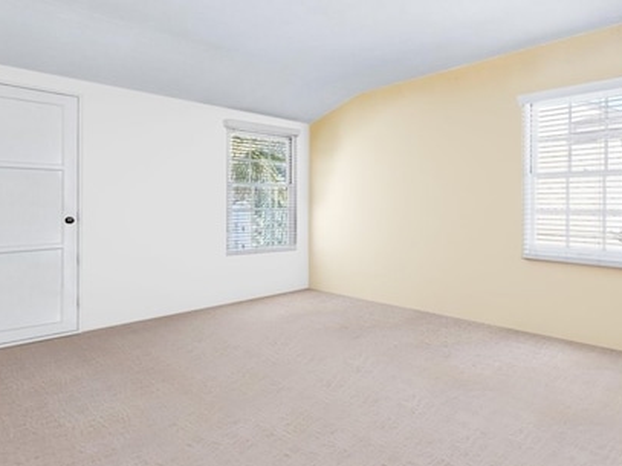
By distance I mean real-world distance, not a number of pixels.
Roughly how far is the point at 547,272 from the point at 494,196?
0.84 m

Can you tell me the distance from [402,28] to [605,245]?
2.36m

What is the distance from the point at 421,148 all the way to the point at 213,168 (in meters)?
2.29

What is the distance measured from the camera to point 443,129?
437 centimetres

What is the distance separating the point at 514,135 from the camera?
380cm

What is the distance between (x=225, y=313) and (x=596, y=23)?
169 inches

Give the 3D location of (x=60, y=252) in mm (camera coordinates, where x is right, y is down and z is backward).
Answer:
(-2143, 160, -4273)

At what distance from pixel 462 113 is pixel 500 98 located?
0.42 m

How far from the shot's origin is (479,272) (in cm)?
418

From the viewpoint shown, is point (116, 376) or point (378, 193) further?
point (378, 193)

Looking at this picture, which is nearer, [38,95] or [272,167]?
[38,95]

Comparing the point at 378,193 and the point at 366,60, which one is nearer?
the point at 366,60

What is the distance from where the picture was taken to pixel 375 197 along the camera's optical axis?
16.9 ft

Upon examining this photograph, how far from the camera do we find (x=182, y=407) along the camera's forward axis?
2719 mm

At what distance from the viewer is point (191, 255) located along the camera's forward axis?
5031 mm

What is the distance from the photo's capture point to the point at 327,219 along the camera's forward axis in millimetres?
5797

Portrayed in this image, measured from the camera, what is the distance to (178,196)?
16.0 ft

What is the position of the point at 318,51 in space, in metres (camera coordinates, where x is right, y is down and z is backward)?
(0.08, -1.58, -3.83)

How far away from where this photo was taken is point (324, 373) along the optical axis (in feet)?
10.3

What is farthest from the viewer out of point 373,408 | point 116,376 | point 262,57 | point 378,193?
point 378,193

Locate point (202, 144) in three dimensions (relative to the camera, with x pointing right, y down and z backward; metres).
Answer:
(-1.14, -0.97, -5.01)

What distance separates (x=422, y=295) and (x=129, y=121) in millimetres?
3403

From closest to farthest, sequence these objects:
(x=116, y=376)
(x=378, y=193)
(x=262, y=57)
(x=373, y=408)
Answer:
(x=373, y=408) → (x=116, y=376) → (x=262, y=57) → (x=378, y=193)
